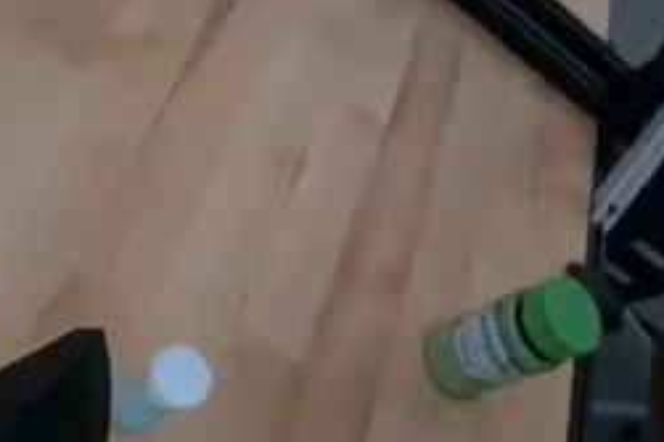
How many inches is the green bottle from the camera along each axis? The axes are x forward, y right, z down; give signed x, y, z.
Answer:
(18.1, 4.6, 2.1)
